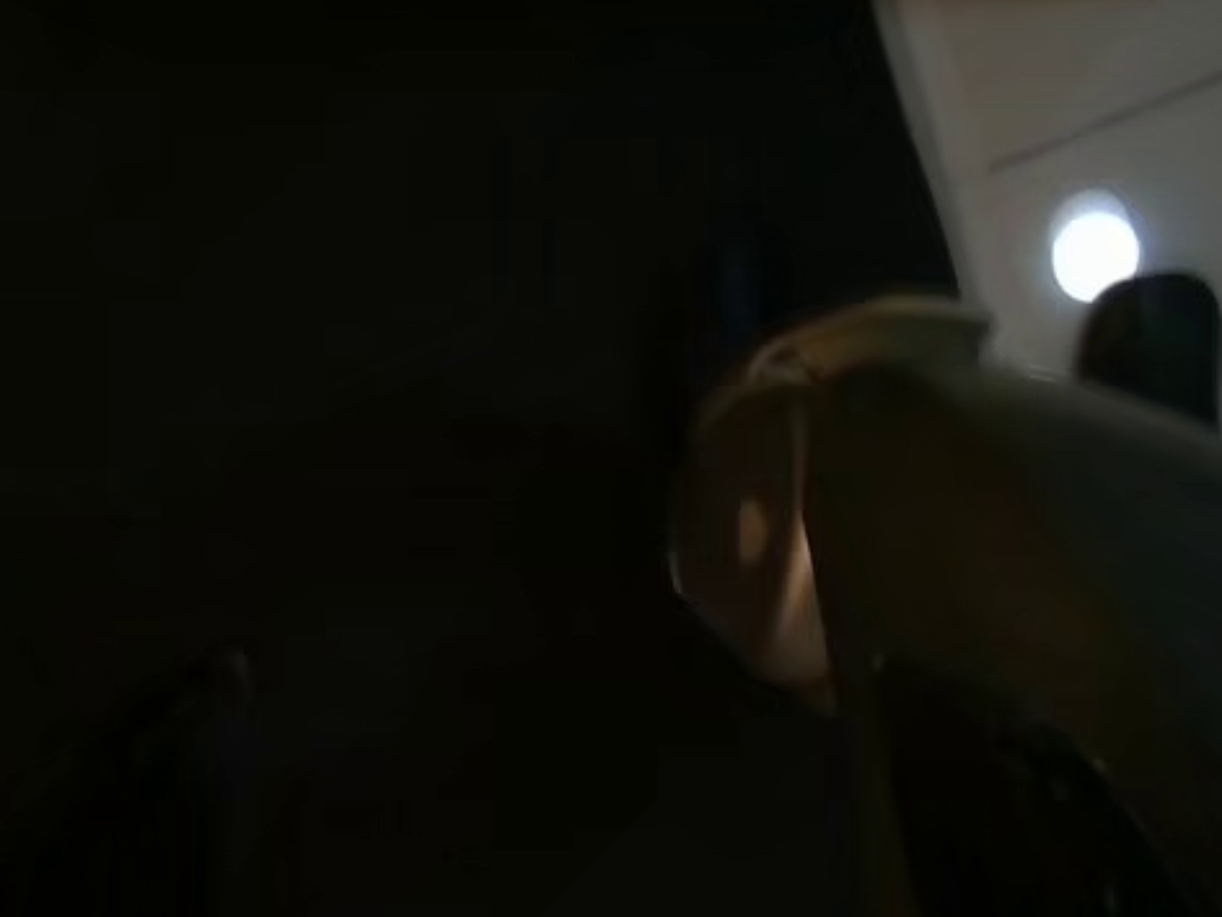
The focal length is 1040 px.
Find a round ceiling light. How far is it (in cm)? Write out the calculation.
Position in the image: (1099, 249)
Endpoints: (1069, 204), (1110, 285)
Size in pixels = sqrt((1110 - 1069)**2 + (285 - 204)**2) = 91 px
Physical size ~ 5.1 cm
Distance from the camera = focal length * physical size / size in pixels = 1040 * 5.1 / 91 = 58.3 cm
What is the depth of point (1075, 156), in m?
0.58
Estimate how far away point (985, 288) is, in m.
0.59
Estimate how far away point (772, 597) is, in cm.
24.5
